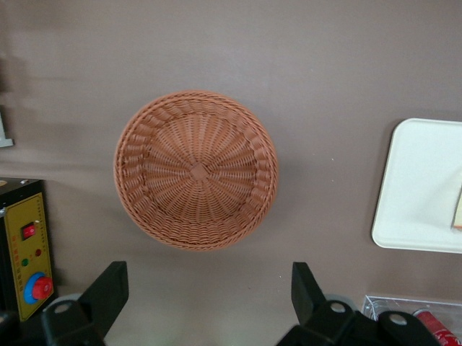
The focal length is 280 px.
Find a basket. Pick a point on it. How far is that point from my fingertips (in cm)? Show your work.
Where the fingertips would meet: pixel (212, 266), depth ≈ 16.3 cm
Basket: pixel (196, 162), depth ≈ 53.6 cm
Ahead = object depth - fingertip depth = 53.6 - 16.3 = 37.3 cm
Right of the fingertips ≈ -5.7 cm
Down from the fingertips ≈ -8.0 cm
Distance = √(ahead² + right² + down²) = √(37.3² + (-5.7)² + (-8.0)²) = 38.6 cm
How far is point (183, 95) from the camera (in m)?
0.472
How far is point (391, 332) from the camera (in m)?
0.089
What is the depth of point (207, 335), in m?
0.652
